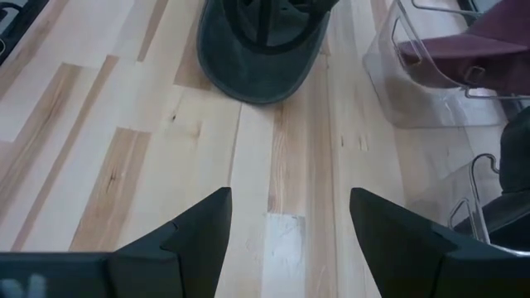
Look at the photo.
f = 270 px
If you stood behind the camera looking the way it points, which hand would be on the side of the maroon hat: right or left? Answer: right
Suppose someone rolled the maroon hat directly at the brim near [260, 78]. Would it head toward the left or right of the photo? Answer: left
